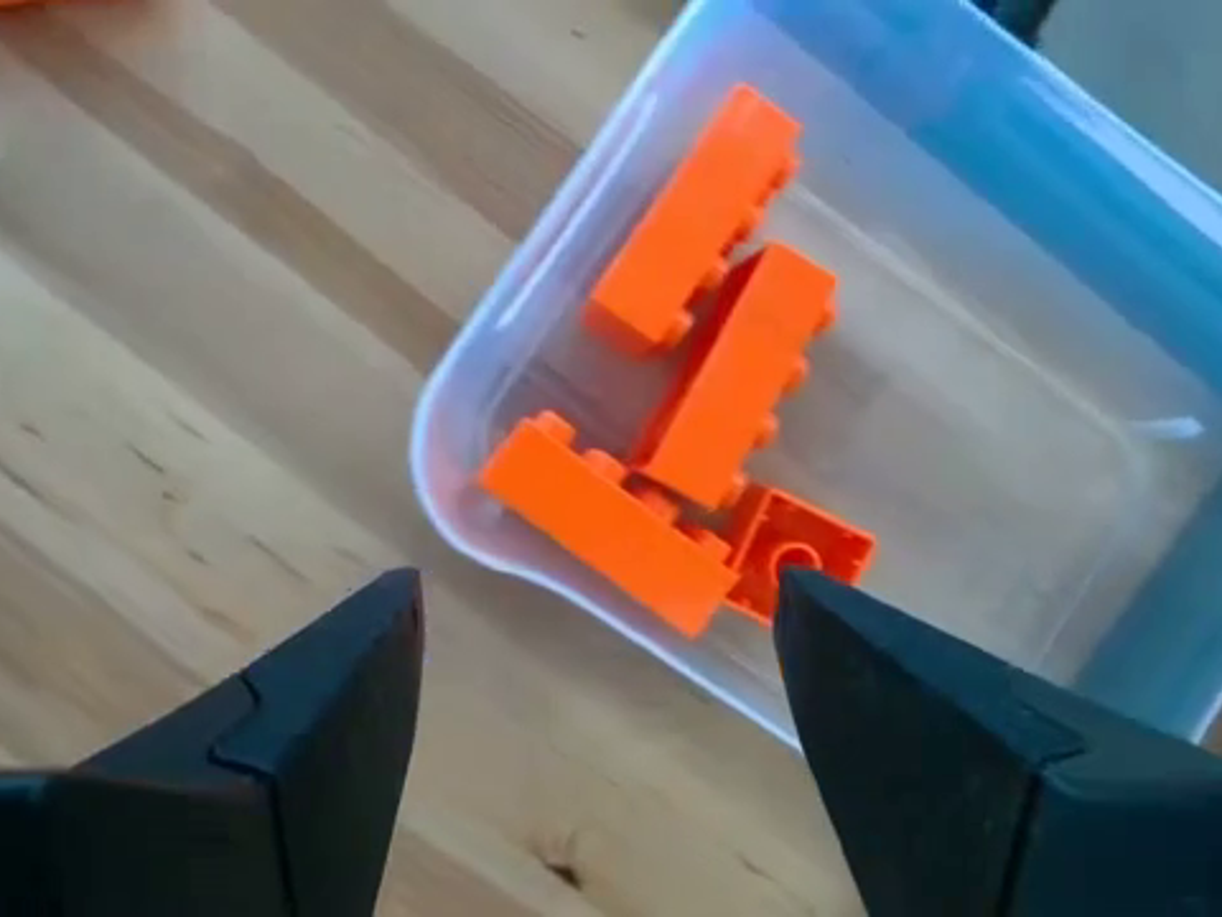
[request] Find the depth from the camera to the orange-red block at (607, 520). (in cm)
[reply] about 19.9cm
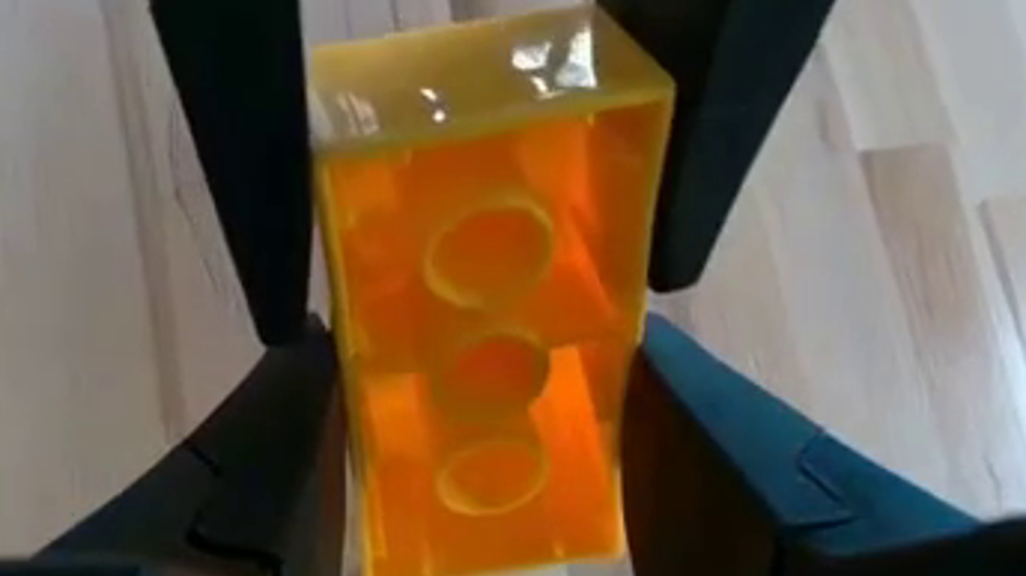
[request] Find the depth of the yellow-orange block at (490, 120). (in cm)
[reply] about 8.3cm
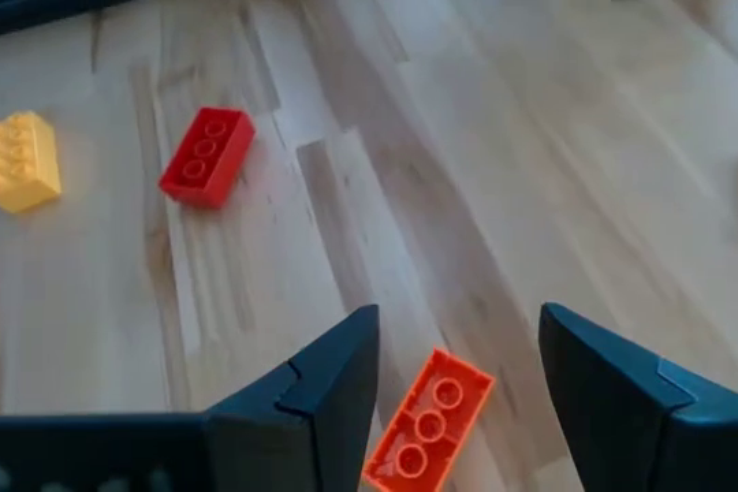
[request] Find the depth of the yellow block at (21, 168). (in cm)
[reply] about 27.4cm
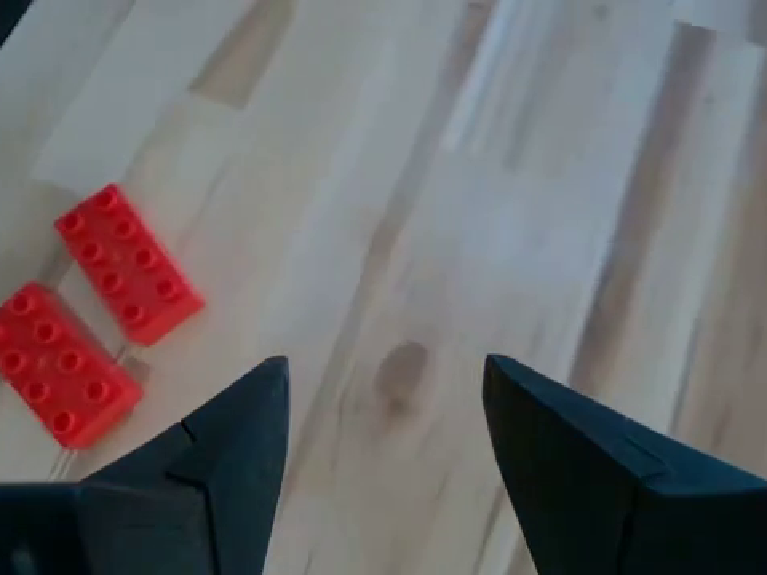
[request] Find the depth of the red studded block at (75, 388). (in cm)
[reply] about 19.7cm
